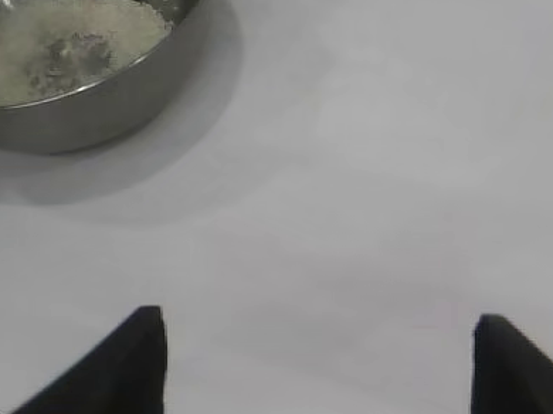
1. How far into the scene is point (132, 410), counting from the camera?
Around 10.4 cm
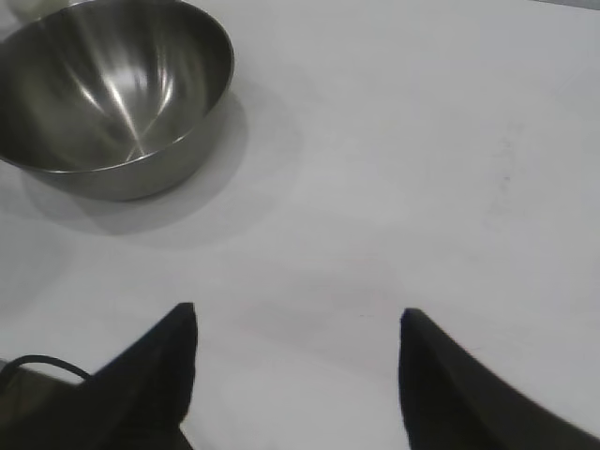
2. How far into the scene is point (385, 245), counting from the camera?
Around 33.9 cm
